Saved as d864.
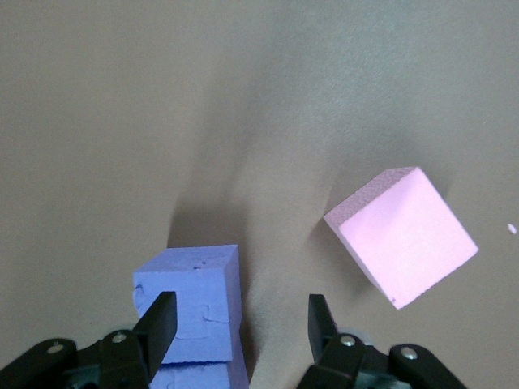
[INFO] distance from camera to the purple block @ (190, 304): 19.6 centimeters
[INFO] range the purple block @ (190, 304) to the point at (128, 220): 10.1 centimeters
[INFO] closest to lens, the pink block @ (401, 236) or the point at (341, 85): The pink block @ (401, 236)
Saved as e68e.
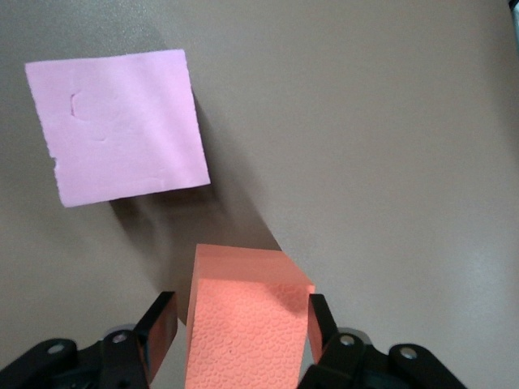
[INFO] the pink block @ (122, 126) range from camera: 13.3 centimeters
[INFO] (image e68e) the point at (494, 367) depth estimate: 27.8 centimeters
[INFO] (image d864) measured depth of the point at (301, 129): 24.3 centimeters
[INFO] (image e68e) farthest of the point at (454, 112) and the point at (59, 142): The point at (454, 112)
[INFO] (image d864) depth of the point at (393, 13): 23.3 centimeters
